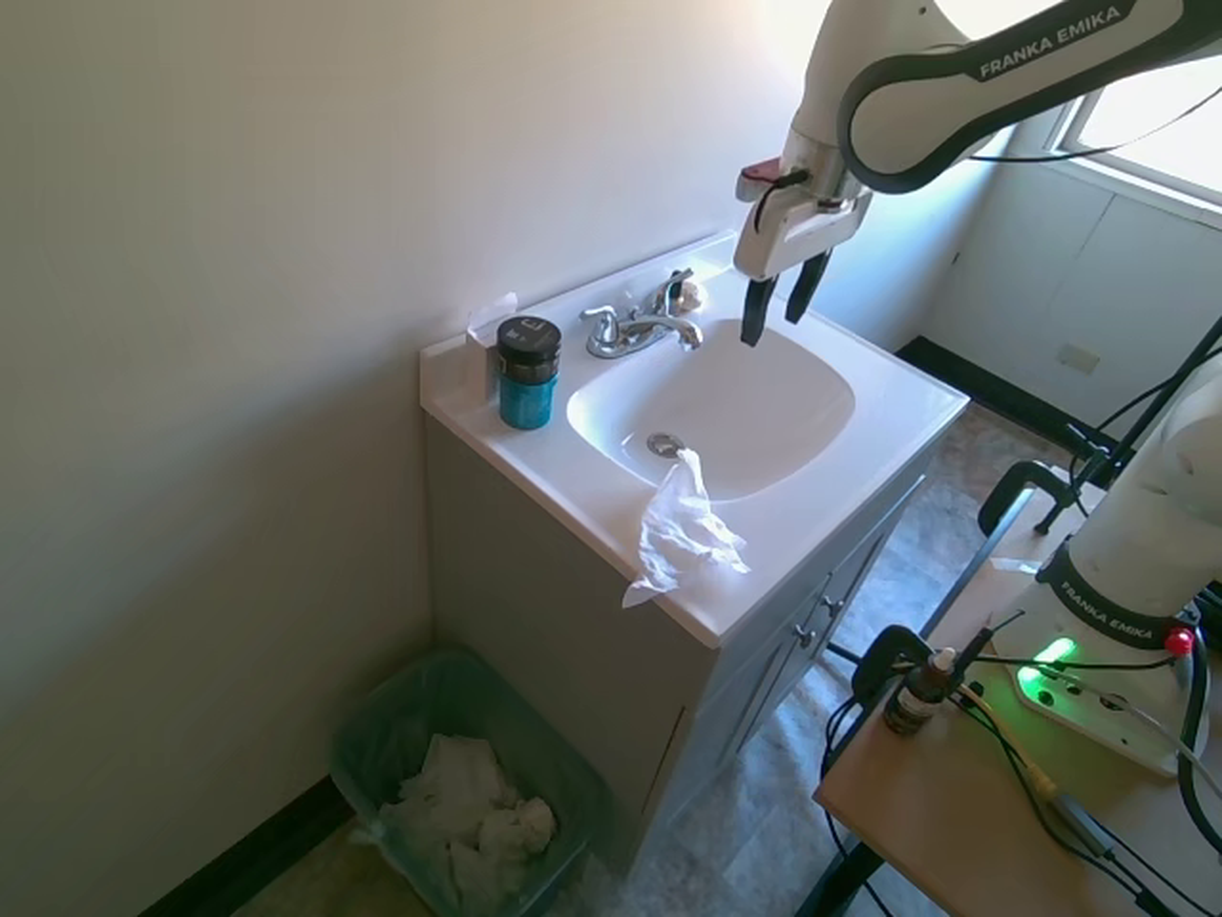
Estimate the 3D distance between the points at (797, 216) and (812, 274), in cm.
13.9
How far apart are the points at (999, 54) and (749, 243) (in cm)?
25.2
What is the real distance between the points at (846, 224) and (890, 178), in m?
0.222
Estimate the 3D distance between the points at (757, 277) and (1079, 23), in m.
0.310
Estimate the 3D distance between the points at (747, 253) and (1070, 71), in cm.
28.7
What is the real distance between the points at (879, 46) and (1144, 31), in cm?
20.4
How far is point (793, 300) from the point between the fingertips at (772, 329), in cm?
4.6
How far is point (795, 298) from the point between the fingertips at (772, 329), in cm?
4.8
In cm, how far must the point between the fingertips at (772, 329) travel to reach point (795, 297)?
4.9
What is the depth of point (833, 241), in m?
0.804
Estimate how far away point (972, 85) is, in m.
0.533
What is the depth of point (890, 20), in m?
0.619
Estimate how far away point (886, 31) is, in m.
0.624
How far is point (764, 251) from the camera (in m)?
0.711
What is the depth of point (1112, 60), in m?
0.490
